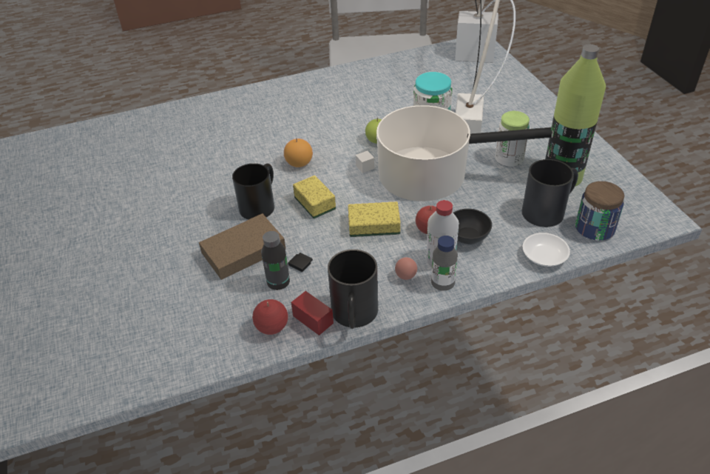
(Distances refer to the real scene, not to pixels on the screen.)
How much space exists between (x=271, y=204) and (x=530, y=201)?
538 mm

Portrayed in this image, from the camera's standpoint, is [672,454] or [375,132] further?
[375,132]

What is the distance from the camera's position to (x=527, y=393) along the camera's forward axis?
218.8 centimetres

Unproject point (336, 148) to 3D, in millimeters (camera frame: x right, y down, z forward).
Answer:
(-43, -210, 1626)

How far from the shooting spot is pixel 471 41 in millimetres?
1851

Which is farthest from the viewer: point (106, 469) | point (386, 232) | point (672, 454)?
point (106, 469)

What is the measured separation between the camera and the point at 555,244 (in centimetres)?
135.5

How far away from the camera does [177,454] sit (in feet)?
6.820

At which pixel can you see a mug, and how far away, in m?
(546, 198), 1.352 m

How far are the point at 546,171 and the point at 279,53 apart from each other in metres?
2.713

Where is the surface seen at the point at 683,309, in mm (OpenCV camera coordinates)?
(1162, 255, 2414)

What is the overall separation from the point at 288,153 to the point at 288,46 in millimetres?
2529

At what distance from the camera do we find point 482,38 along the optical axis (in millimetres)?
1839

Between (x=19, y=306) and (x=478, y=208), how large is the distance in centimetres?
93.4

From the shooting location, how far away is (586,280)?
2529 mm

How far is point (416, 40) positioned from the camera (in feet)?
9.665

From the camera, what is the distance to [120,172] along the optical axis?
5.216ft

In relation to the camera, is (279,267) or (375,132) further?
(375,132)
